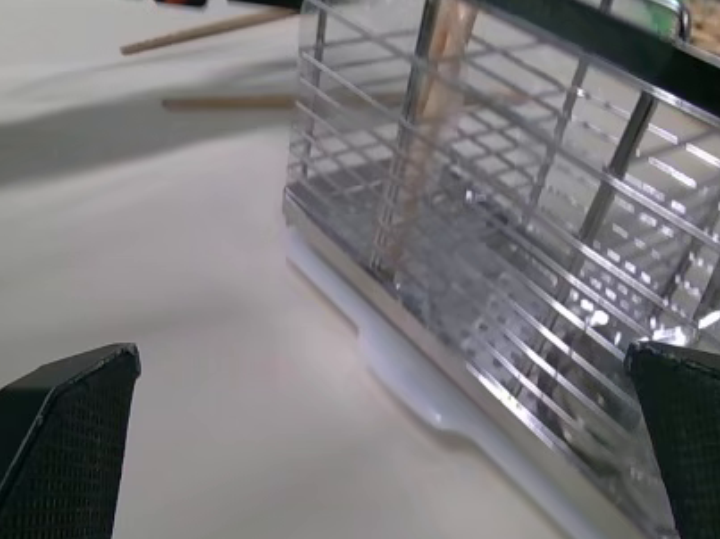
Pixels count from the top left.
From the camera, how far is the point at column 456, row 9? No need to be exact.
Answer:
20 centimetres
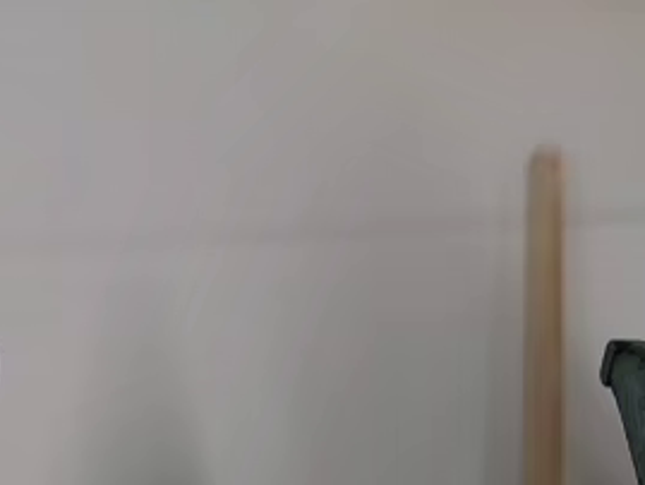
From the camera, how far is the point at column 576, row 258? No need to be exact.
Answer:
21 centimetres
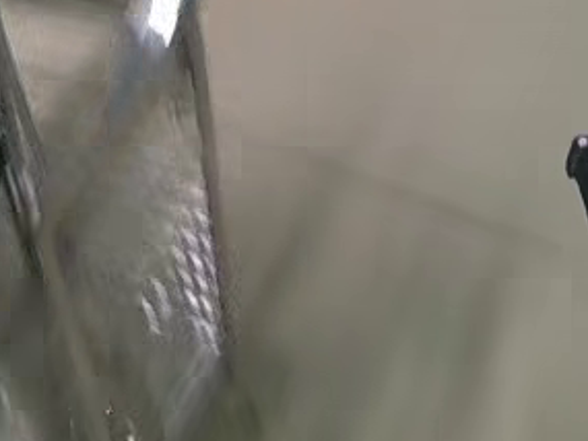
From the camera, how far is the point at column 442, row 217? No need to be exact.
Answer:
33 centimetres
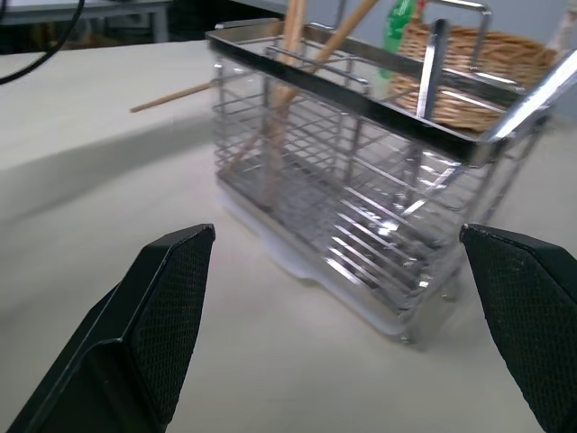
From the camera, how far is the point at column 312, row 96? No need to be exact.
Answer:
17 centimetres
